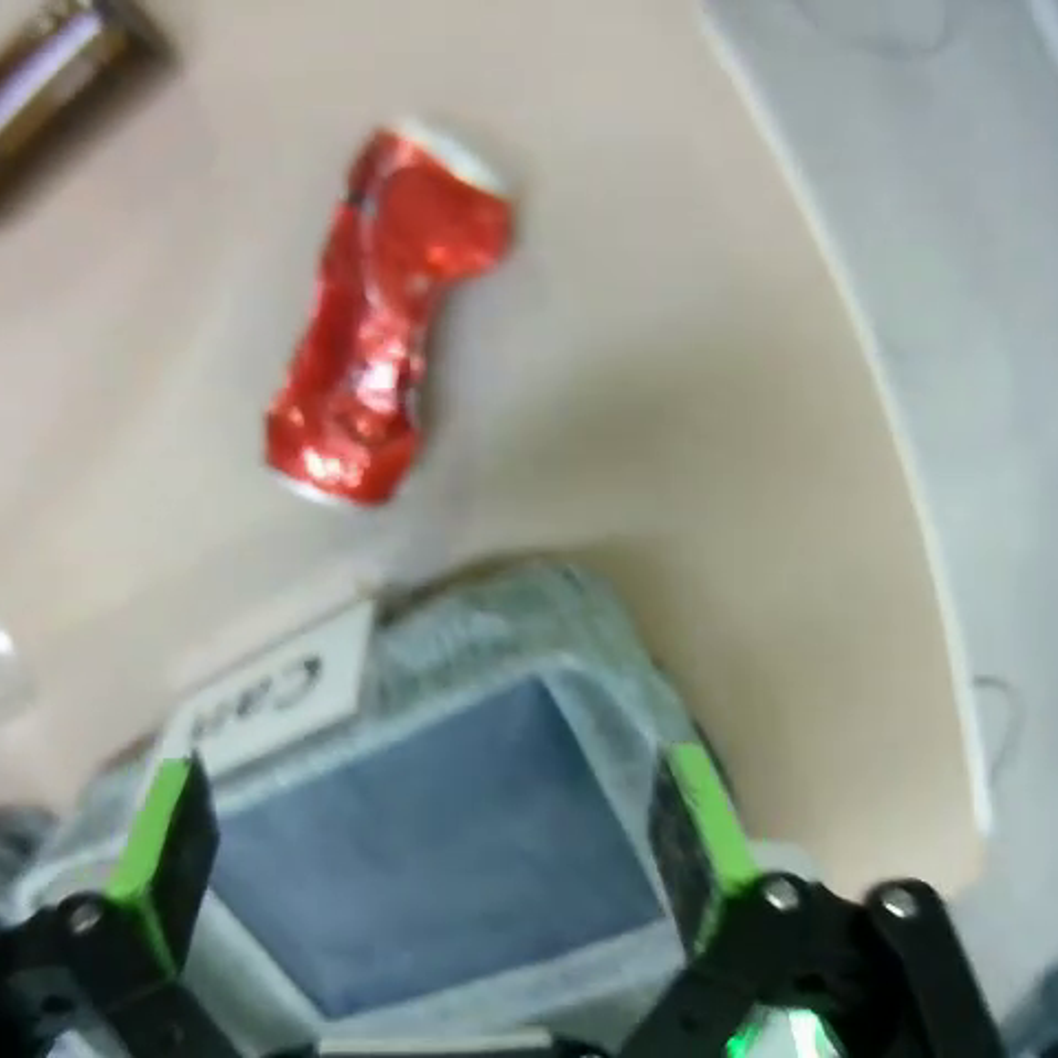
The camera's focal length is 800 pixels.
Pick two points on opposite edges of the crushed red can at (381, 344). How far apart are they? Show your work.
Physical size ≈ 12.7 cm
Endpoints: (328, 498), (453, 140)
Size in the image = √((453 - 328)² + (498 - 140)²) = 379 px
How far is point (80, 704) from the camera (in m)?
0.372
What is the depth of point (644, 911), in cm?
34.2
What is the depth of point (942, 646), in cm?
28.7
